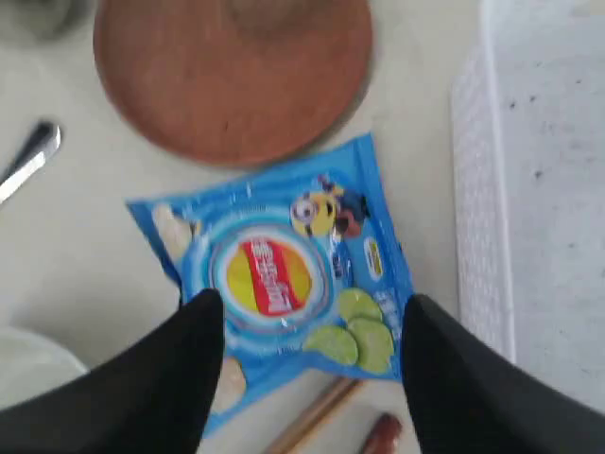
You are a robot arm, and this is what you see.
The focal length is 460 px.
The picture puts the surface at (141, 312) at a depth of 0.27 metres.
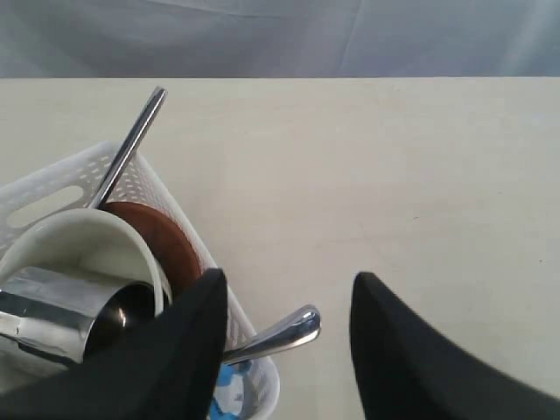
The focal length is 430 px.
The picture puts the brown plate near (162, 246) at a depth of 0.29 metres.
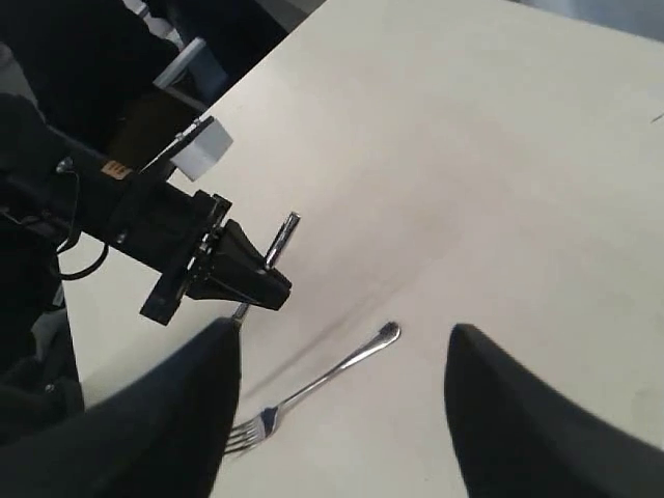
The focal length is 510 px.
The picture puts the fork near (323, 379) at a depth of 0.46 metres.
